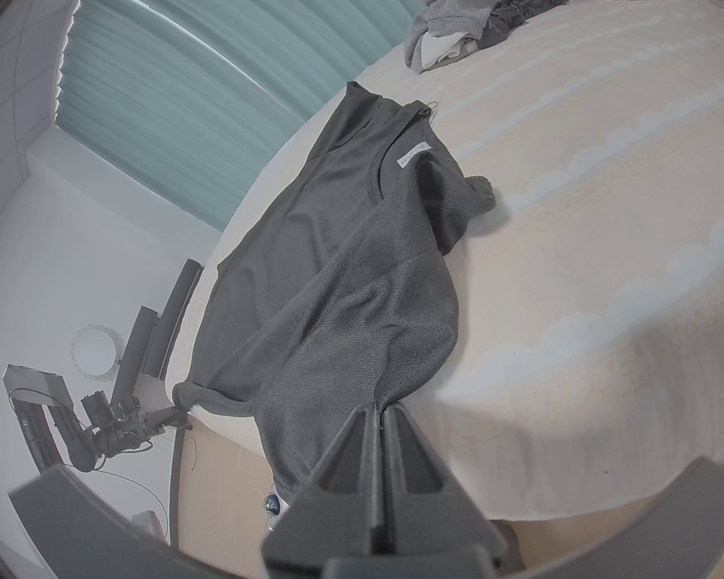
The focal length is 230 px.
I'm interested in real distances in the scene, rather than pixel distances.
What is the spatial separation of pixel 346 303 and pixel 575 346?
11.2 cm

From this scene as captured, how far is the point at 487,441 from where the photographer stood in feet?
0.246

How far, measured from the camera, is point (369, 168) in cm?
22.6

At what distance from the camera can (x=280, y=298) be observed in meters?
0.237

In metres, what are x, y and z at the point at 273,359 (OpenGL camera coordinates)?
(-0.080, -0.063, -0.196)

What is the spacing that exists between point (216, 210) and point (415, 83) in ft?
8.194

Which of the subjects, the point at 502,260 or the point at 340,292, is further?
the point at 340,292

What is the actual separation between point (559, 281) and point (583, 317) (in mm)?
18

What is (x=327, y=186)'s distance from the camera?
292 millimetres

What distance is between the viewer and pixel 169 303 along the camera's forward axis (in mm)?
1827

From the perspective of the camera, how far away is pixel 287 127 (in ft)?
4.658

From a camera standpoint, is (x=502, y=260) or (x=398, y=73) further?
(x=398, y=73)

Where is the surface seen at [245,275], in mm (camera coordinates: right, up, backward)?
(-198, 23, -370)

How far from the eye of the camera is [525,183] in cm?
10.5

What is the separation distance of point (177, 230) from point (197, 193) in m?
0.454

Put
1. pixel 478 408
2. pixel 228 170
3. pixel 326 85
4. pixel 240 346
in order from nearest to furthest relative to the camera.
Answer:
pixel 478 408, pixel 240 346, pixel 326 85, pixel 228 170

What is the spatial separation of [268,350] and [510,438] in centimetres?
19.3

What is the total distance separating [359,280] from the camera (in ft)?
0.425

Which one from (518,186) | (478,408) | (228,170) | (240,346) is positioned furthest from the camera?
(228,170)

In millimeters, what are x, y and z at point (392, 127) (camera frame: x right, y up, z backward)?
(34, 187, -230)

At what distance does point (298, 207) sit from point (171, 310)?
2295 millimetres

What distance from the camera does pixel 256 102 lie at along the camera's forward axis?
1.243m
